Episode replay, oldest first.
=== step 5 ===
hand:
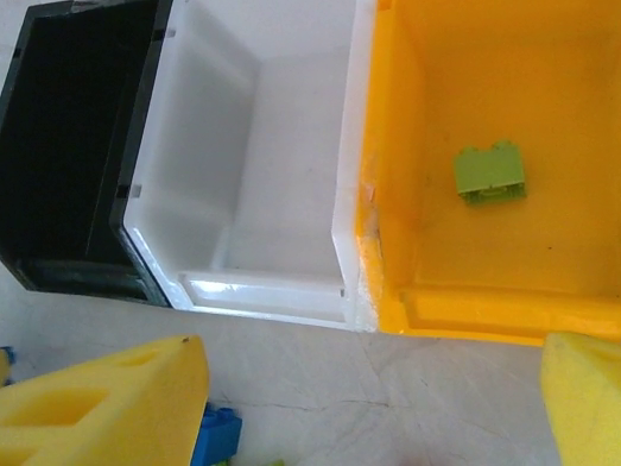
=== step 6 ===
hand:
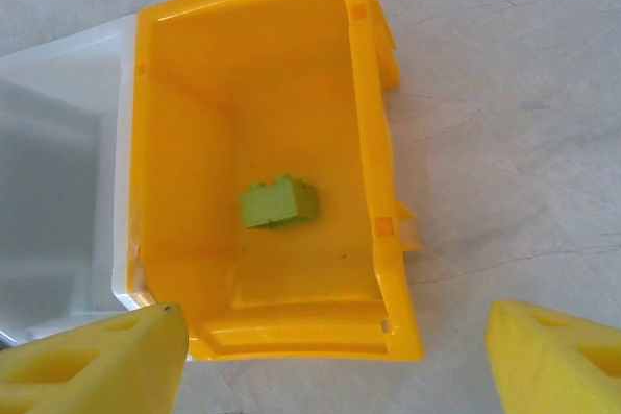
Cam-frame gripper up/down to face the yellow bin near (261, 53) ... Up.
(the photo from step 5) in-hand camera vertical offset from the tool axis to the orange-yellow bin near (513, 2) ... Up by 2 in.
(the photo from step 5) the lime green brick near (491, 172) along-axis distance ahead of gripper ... 6 in.
